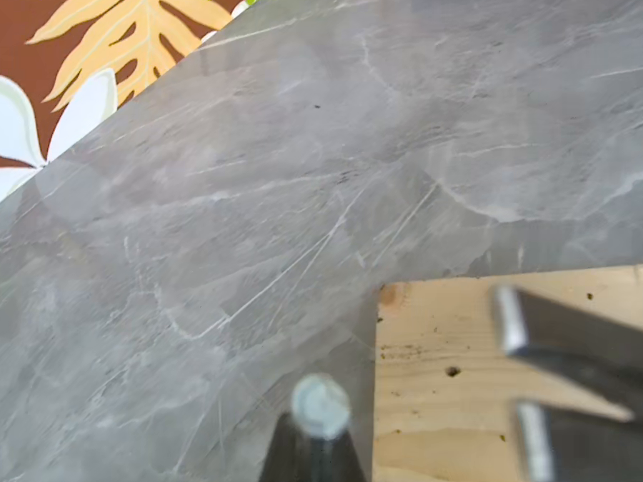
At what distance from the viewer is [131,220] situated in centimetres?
38.0

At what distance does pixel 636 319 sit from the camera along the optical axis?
7.21 inches

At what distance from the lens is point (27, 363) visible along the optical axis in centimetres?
33.6

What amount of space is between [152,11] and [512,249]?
423mm

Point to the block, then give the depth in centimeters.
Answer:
(441,343), 20.4 centimeters

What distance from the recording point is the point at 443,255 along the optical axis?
269 mm

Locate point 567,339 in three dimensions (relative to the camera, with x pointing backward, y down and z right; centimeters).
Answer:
(-18.8, 3.3, 9.1)

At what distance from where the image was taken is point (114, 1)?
44.9 cm

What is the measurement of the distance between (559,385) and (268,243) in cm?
18.6

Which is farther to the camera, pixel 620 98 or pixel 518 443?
pixel 620 98

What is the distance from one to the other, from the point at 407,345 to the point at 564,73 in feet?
0.685

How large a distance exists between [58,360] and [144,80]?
0.301 metres

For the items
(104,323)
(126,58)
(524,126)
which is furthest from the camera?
(126,58)

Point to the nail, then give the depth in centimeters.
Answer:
[320,407], 24.9 centimeters

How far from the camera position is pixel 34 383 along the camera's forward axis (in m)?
0.324

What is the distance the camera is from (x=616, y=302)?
188mm

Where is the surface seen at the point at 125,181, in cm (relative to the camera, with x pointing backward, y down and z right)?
(-41.0, -5.0, -17.1)

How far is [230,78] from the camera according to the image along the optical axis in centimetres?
43.8

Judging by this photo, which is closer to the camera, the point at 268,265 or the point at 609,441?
the point at 609,441
